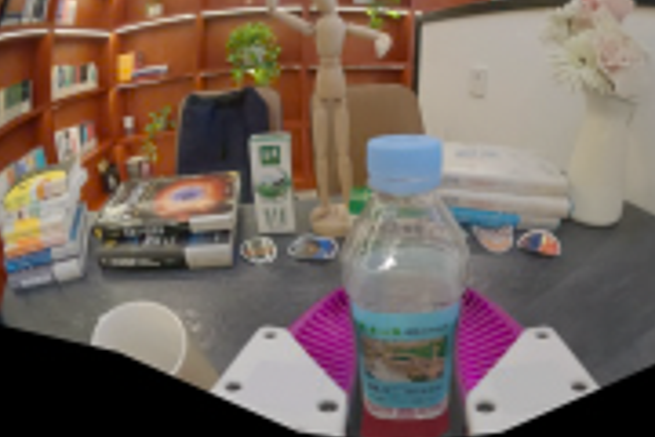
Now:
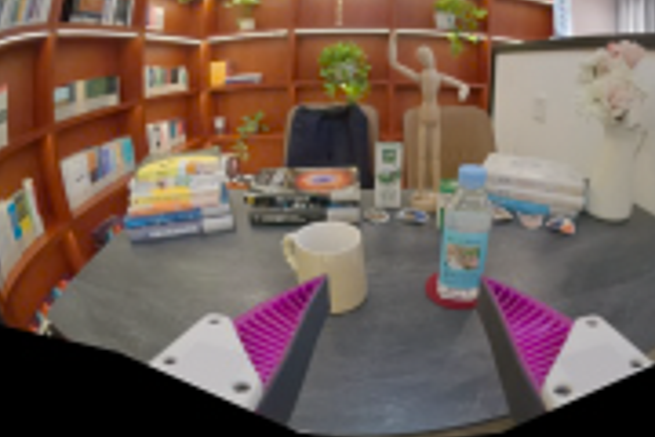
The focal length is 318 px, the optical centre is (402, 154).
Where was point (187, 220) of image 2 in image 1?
[42, 265]
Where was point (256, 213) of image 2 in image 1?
[103, 254]
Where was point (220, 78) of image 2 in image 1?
[128, 72]
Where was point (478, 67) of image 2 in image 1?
[399, 45]
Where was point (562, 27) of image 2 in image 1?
out of view
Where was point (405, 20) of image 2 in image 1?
out of view
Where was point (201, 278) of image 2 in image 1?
out of view
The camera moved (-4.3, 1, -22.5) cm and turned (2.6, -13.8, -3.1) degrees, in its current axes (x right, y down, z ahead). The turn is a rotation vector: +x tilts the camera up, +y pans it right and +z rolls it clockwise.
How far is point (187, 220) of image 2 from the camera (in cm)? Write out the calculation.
In image 1: (42, 265)
Lens distortion: too large to triangulate
Estimated depth ~ 47.7 cm
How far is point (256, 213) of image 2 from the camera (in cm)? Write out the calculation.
In image 1: (103, 254)
Lens distortion: too large to triangulate
Estimated depth ~ 54.5 cm
